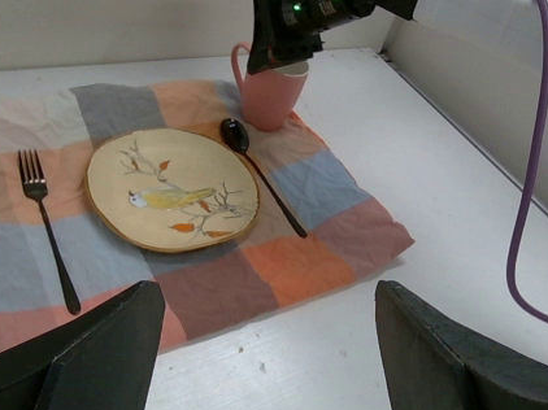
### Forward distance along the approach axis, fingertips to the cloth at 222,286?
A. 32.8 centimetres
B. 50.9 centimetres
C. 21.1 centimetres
C

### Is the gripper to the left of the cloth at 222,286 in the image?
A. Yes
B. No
B

